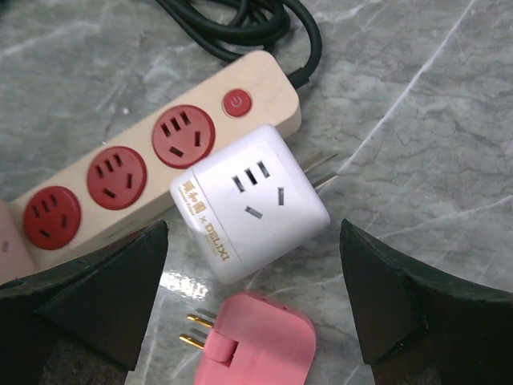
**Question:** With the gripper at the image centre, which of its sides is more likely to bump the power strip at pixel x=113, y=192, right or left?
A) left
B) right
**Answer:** A)

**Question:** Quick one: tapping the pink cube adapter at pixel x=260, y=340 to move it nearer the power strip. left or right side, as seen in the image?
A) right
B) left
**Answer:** A)

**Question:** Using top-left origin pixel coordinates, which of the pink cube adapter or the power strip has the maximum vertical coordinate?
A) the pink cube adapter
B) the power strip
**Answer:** A)

